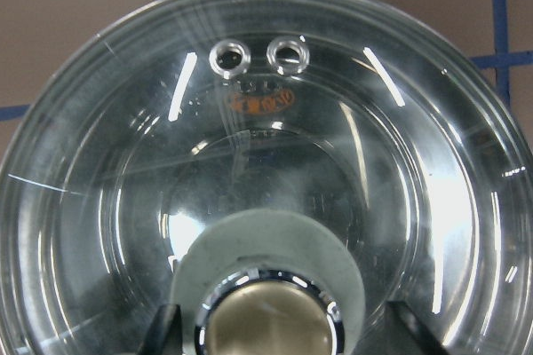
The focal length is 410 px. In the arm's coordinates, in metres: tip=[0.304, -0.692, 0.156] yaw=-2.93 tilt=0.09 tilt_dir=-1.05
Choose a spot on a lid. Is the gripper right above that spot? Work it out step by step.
Lid: at (250, 136)
Spot straight below the gripper: (280, 318)
Offset right in the image ≈ -0.014 m
Offset up in the image ≈ 0.077 m
Image right, in the arm's axes = (cos(yaw), sin(yaw)) = (cos(-2.93), sin(-2.93)) = (-0.978, -0.210)
Image up, in the arm's axes = (-sin(yaw), cos(yaw)) = (0.210, -0.978)
Move = offset right × image right + offset up × image up = -0.014 × (-0.978, -0.210) + 0.077 × (0.210, -0.978) = (0.030, -0.072) m
Target = tip + move = (0.304, -0.692) + (0.030, -0.072) = (0.334, -0.764) m
Distance to move = √(0.030² + (-0.072)²) = 0.078 m
Lined up (within 0.02 m)? 0.078 ≥ 0.02, so no
